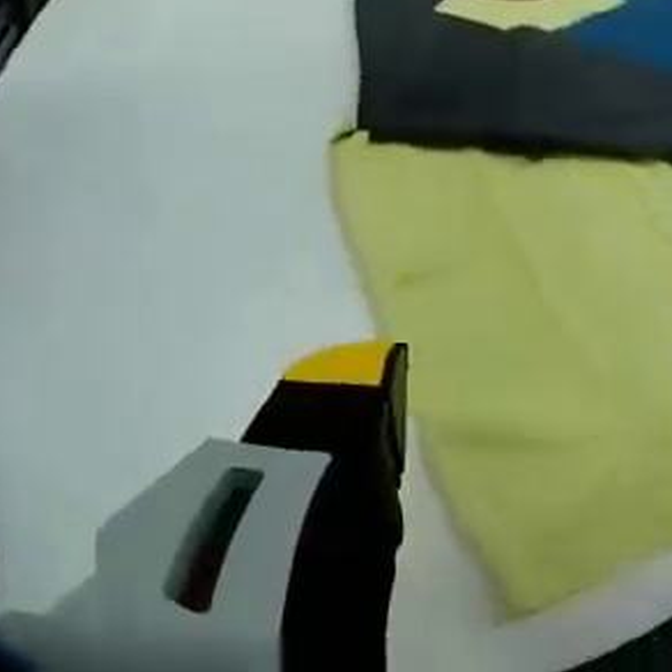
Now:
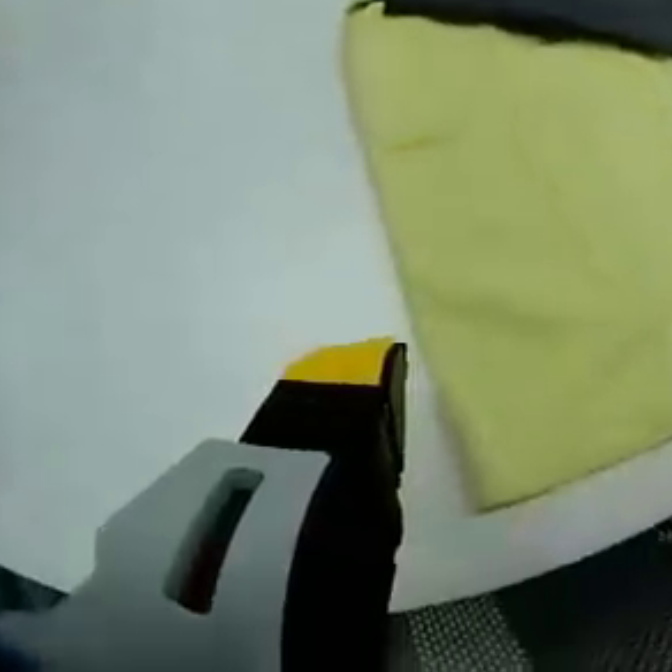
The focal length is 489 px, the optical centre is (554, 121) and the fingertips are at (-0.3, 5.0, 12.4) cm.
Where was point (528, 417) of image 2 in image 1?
[543, 531]
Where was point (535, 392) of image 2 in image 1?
[548, 507]
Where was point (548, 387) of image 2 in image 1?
[562, 501]
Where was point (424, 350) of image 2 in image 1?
[435, 476]
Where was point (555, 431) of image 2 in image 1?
[571, 541]
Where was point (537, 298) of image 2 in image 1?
[545, 417]
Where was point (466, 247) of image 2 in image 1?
[470, 373]
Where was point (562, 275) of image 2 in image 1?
[569, 391]
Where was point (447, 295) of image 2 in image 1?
[456, 428]
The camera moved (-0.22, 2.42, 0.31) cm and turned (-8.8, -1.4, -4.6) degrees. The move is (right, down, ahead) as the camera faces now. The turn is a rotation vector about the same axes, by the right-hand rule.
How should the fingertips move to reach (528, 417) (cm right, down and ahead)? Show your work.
In image 1: (543, 531)
Lens distortion: too large to triangulate
Depth ≈ 15.9 cm
Right of the camera ≈ -1.0 cm
Down from the camera ≈ 11.1 cm
From the fingertips = (right, down, depth) - fingertips = (-1.0, 11.1, 15.9) - (-0.3, 5.0, 12.4) = (-0.7, 6.1, 3.5) cm
Between the fingers? no
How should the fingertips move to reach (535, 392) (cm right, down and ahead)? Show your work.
In image 1: (548, 507)
Lens distortion: too large to triangulate
Depth ≈ 16.7 cm
Right of the camera ≈ -0.7 cm
Down from the camera ≈ 10.4 cm
From the fingertips = (right, down, depth) - fingertips = (-0.7, 10.4, 16.7) - (-0.3, 5.0, 12.4) = (-0.4, 5.4, 4.3) cm
Between the fingers? no
